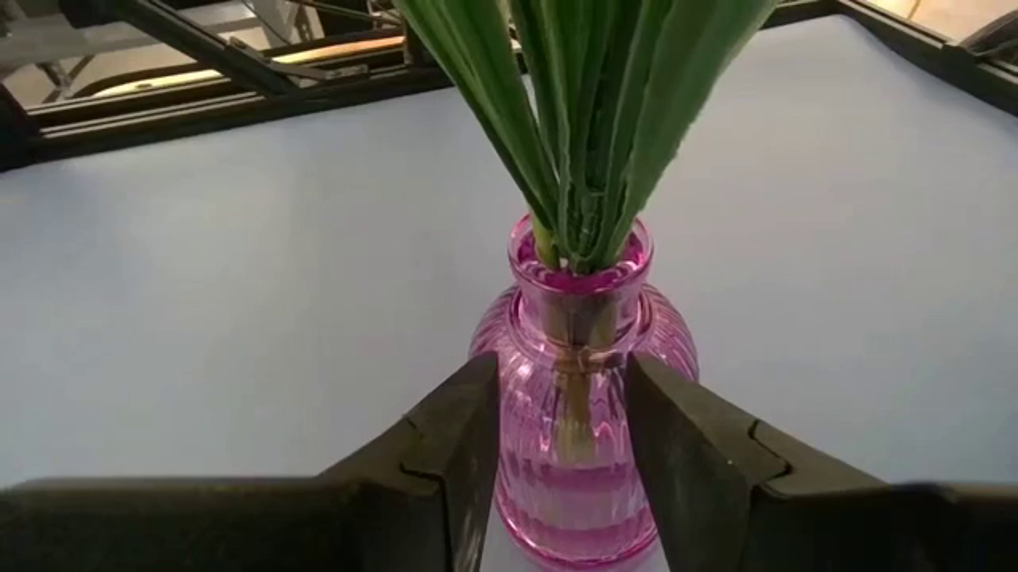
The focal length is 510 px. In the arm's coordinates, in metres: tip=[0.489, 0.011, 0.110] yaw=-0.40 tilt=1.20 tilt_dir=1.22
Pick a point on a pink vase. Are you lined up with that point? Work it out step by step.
Pink vase: pixel (576, 404)
Going straight down, the gripper lands at: (565, 374)
Error right in the picture ≈ 0.002 m
Error up in the picture ≈ -0.001 m
Picture right, in the arm's axes = (cos(yaw), sin(yaw)) = (cos(-0.40), sin(-0.40)) = (0.921, -0.389)
Picture up, in the arm's axes = (-sin(yaw), cos(yaw)) = (0.389, 0.921)
Move = error right × picture right + error up × picture up = 0.002 × (0.921, -0.389) + (-0.001) × (0.389, 0.921) = (0.001, -0.002) m
Goal = tip + move = (0.489, 0.011) + (0.001, -0.002) = (0.490, 0.009) m
Length of the move = √(0.001² + (-0.002)²) = 0.002 m
Lined up (within 0.02 m)? 0.002 < 0.02, so yes
